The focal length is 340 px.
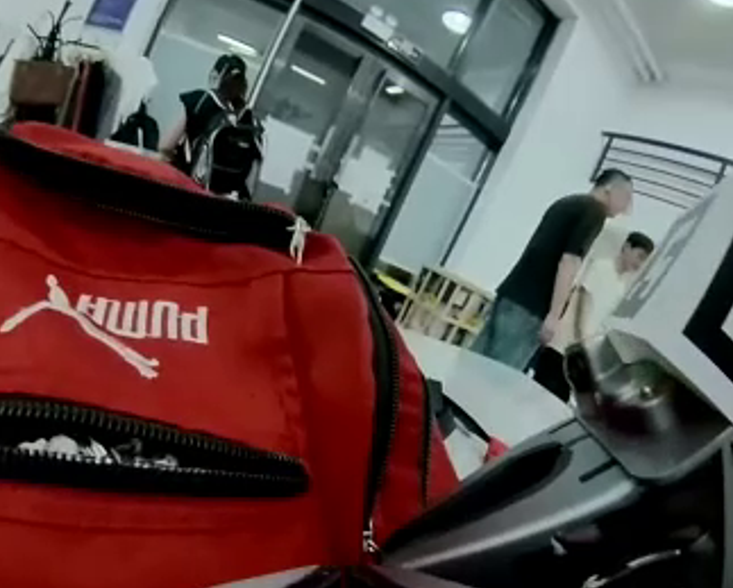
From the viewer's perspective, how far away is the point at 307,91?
2940 mm

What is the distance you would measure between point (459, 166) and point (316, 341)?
4.169 meters

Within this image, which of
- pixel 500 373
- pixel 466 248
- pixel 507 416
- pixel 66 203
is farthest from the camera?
pixel 466 248

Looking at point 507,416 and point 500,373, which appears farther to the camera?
point 500,373

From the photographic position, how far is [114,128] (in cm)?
193.8

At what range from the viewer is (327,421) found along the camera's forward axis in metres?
0.140

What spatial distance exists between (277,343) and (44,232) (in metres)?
0.133

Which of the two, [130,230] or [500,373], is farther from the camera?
[500,373]

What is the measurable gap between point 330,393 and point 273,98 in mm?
3277

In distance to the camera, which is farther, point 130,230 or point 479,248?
point 479,248

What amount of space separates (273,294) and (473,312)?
2596mm

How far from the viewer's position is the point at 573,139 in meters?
3.948

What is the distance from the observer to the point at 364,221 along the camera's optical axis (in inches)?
140.80

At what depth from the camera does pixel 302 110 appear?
297.6 cm

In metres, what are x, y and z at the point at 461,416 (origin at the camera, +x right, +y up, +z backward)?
(0.108, -0.132, -0.358)

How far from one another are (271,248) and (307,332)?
6.1cm

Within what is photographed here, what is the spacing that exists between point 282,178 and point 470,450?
3124mm

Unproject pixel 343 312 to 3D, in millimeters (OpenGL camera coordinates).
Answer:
(-11, -9, -170)

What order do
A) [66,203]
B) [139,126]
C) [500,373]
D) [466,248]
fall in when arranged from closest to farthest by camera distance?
[66,203], [500,373], [139,126], [466,248]

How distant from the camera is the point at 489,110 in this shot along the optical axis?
146.45 inches

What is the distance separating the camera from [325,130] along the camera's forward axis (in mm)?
3120

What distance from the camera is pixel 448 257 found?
410.8 cm

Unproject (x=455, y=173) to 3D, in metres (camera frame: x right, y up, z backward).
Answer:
(0.977, 1.363, -3.912)
